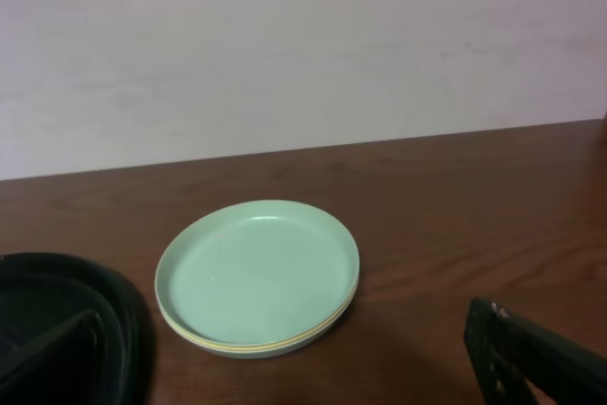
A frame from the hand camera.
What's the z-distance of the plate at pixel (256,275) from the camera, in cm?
34.3 centimeters
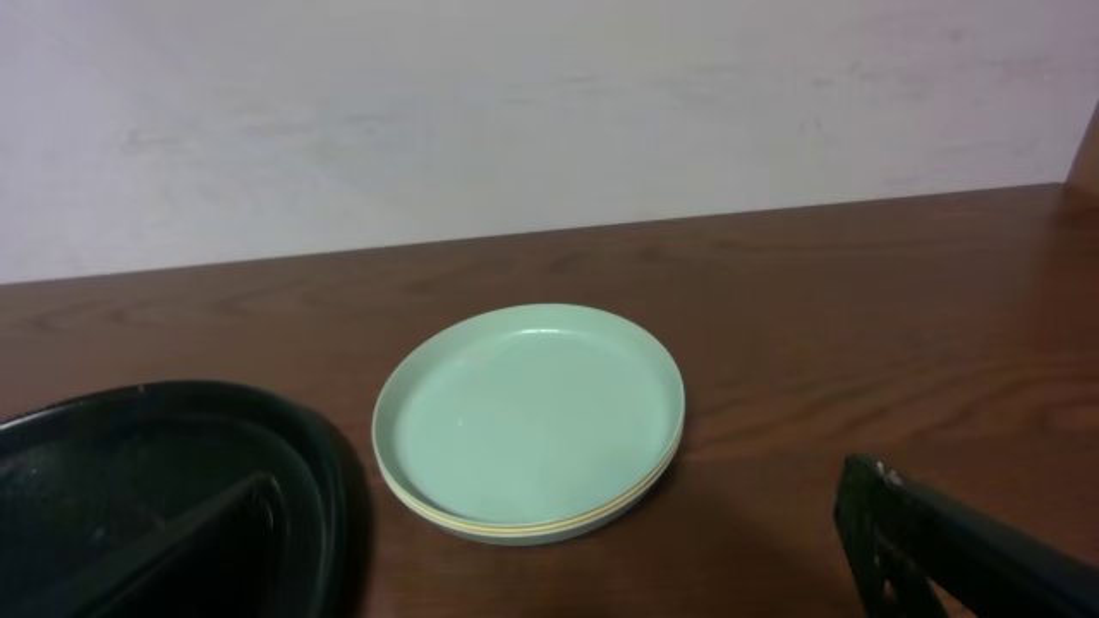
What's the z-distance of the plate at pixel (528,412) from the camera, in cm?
34.5 centimeters
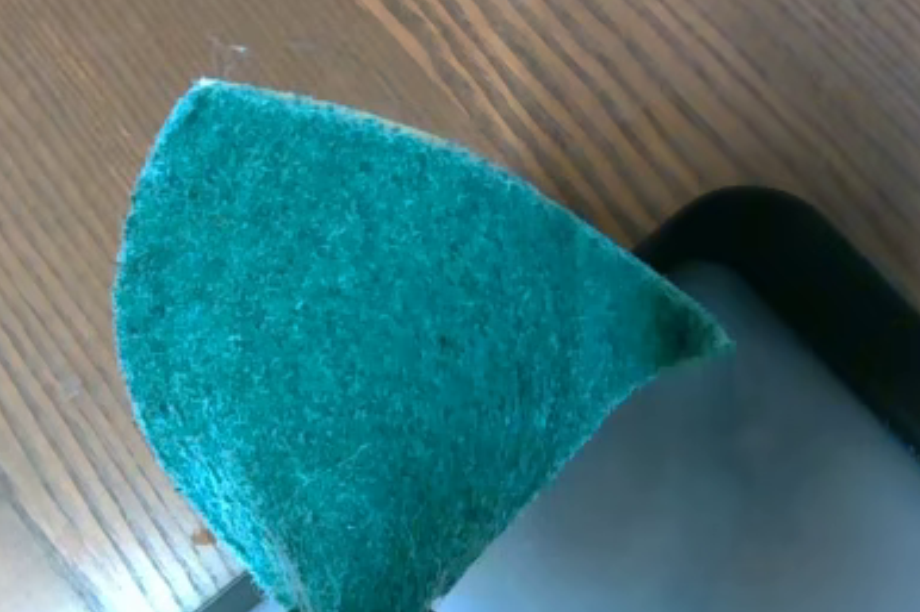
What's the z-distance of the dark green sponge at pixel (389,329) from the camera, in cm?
8.4 centimeters
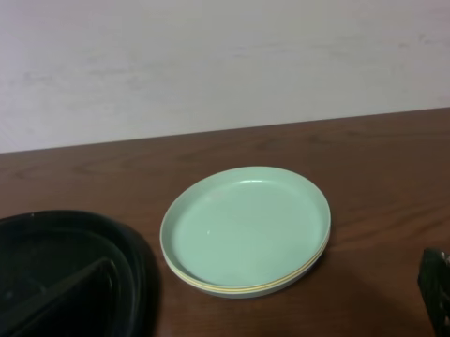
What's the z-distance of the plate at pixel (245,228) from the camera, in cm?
34.2 centimeters
